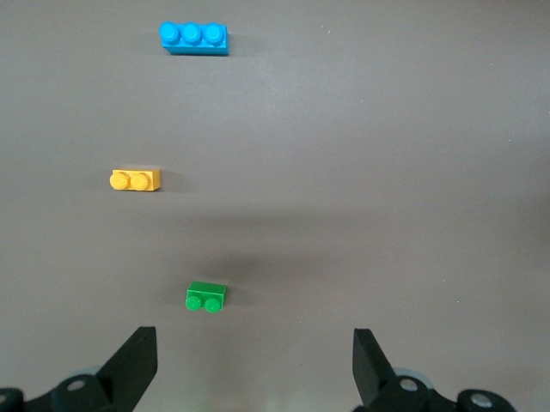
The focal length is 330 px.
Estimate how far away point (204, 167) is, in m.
0.559
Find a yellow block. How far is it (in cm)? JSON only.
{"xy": [136, 180], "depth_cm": 51.0}
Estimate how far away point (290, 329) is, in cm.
62.6
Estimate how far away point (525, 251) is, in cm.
60.9
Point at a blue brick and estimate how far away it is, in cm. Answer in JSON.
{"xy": [194, 38], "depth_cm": 47.0}
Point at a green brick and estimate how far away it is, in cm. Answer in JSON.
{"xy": [206, 296], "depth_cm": 56.0}
